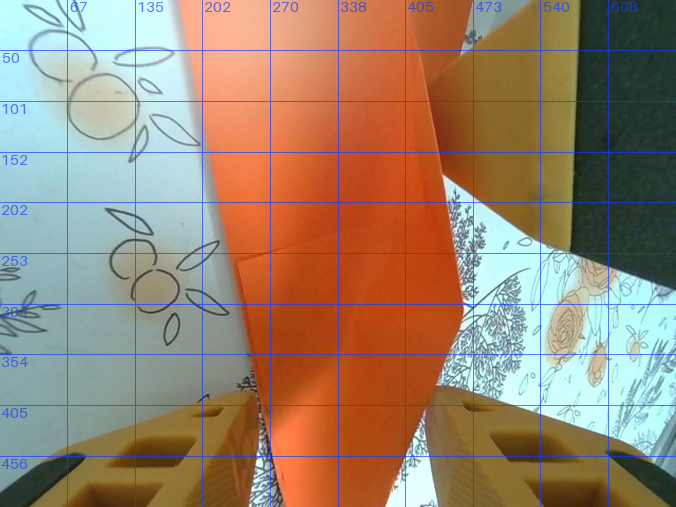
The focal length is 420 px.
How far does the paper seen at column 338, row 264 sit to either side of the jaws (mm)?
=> left: 1
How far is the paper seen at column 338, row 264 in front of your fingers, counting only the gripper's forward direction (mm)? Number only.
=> 21
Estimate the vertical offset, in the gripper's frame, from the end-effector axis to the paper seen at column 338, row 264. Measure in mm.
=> up: 26
